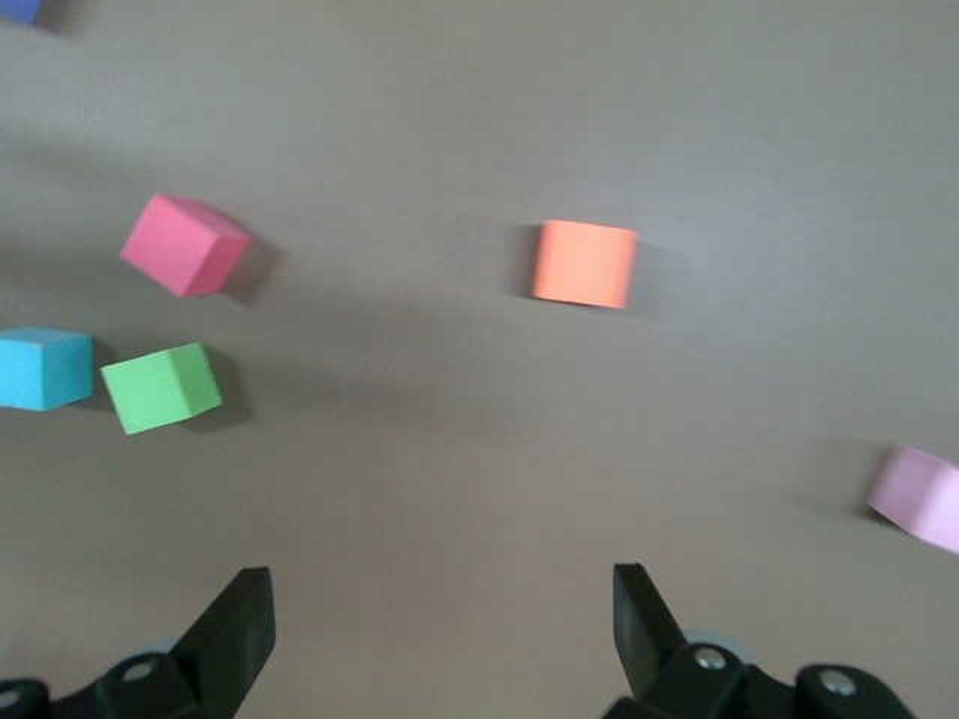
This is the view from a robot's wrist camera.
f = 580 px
Tell me how much farther the gripper must advance to line up with the orange block. (Unit: m) A rough figure will do. Reply in plain English. Answer: Around 0.29 m to go.
Please report the left/right offset of the orange block from the gripper. (Unit: m) A rough figure will do. Reply in plain English. Answer: 0.09 m to the right.
